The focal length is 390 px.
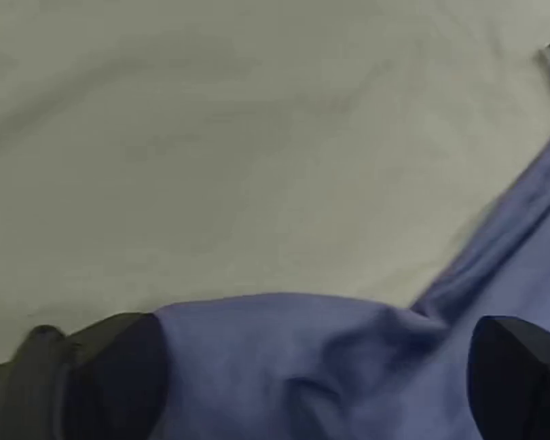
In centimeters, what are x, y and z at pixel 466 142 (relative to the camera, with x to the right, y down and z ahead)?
(11.8, -4.5, 21.6)

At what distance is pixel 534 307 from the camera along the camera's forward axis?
177 mm

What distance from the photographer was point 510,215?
200mm

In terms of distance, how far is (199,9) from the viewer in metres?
0.18

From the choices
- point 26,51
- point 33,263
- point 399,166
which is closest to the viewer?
point 33,263

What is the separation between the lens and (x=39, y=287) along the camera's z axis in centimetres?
11.4

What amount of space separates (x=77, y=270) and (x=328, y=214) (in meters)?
0.10

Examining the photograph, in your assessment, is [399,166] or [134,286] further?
[399,166]

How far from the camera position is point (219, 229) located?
0.14 metres

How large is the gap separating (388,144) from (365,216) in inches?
1.88

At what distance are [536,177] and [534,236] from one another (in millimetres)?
54

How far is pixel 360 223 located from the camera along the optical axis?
0.17m

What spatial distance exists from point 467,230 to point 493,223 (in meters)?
0.02

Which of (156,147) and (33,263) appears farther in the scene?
(156,147)

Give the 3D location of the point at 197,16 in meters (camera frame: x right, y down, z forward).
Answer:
(-0.043, -0.104, 0.180)

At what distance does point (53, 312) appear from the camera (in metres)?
0.11

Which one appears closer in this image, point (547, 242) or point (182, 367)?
point (182, 367)

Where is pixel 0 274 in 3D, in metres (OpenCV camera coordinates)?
(-0.091, 0.022, 0.110)

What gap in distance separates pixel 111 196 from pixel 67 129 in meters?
0.03

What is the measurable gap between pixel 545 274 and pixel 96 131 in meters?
0.24

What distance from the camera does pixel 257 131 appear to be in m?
0.17

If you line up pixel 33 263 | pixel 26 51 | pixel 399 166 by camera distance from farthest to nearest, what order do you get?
pixel 399 166, pixel 26 51, pixel 33 263

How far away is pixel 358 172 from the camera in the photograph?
0.582ft
